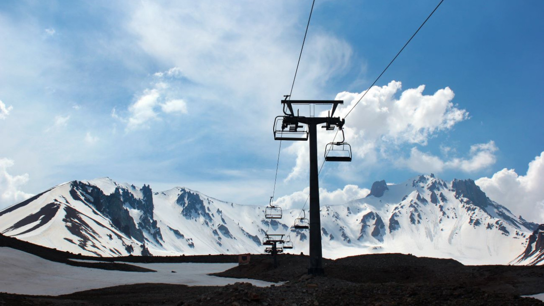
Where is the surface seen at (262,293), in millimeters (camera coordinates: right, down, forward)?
(-401, 6141, 19344)

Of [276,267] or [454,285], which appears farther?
[276,267]

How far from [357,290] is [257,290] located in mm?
4452

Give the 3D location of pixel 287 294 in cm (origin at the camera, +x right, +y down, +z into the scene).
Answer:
(67, 633, 1970)

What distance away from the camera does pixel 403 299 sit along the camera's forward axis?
17.5 m

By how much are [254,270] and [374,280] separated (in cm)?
2165

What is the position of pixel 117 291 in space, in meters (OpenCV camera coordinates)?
(-12.04, 10.75, 34.28)

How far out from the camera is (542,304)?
15914 millimetres

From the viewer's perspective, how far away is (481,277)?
103 feet

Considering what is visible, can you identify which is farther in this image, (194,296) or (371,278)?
(371,278)

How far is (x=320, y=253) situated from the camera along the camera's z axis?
1152 inches

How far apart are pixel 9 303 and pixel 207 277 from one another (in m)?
30.9

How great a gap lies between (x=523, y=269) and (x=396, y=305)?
2014 centimetres

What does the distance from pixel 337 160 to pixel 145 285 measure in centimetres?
2123

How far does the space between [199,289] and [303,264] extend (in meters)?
21.9

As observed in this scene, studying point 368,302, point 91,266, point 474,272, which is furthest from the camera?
point 91,266

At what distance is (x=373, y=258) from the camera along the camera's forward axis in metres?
45.4

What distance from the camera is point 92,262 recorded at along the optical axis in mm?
68875

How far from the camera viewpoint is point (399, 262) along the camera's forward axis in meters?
42.9

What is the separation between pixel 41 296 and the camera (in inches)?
1110

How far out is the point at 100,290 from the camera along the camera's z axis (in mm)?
34938

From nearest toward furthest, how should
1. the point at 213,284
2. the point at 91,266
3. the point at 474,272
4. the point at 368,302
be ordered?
the point at 368,302 → the point at 474,272 → the point at 213,284 → the point at 91,266
